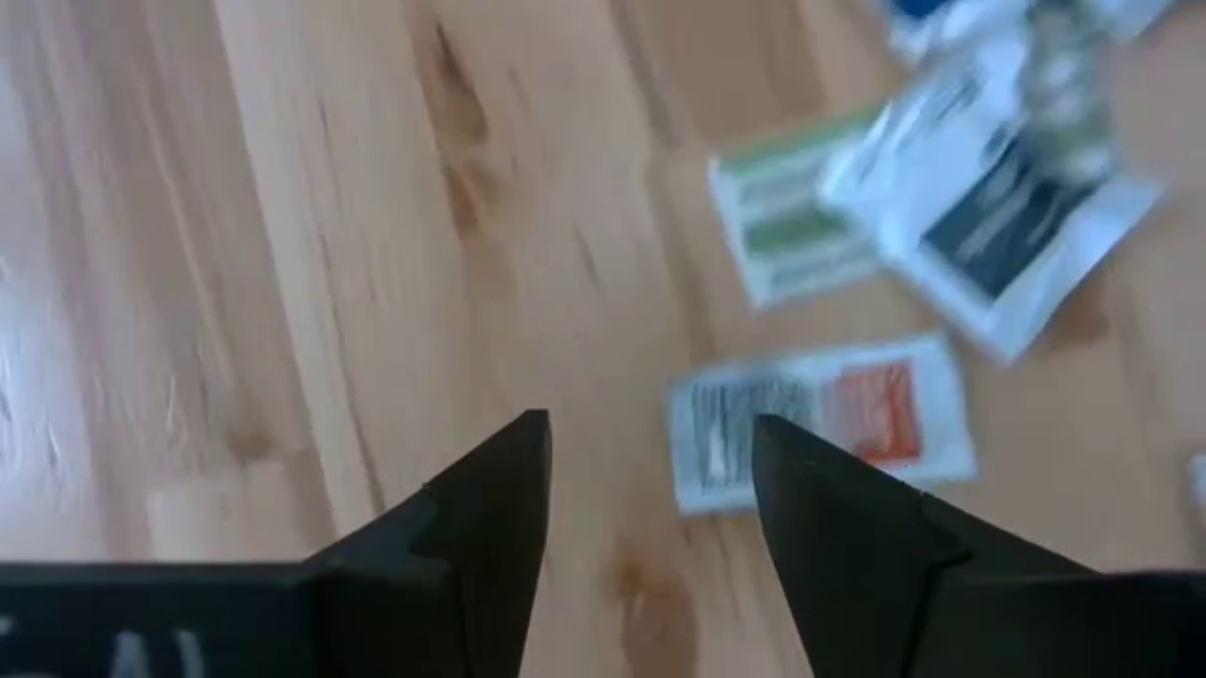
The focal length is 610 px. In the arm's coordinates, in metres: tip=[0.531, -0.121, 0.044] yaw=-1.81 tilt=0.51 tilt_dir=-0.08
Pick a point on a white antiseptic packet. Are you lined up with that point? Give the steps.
White antiseptic packet: at (873, 396)
Spot straight below the gripper: (663, 448)
Error right in the picture ≈ 0.045 m
Error up in the picture ≈ 0.010 m
Picture right, in the arm's axes = (cos(yaw), sin(yaw)) = (cos(-1.81), sin(-1.81)) = (-0.237, -0.972)
Picture up, in the arm's axes = (-sin(yaw), cos(yaw)) = (0.972, -0.237)
Move = error right * picture right + error up * picture up = 0.045 * (-0.237, -0.972) + 0.010 * (0.972, -0.237) = (-0.001, -0.046) m
New position = tip + move = (0.531, -0.121) + (-0.001, -0.046) = (0.530, -0.167) m
Distance to move = sqrt((-0.001)^2 + (-0.046)^2) = 0.046 m
Lined up (within 0.02 m)? 0.046 >= 0.02, so no
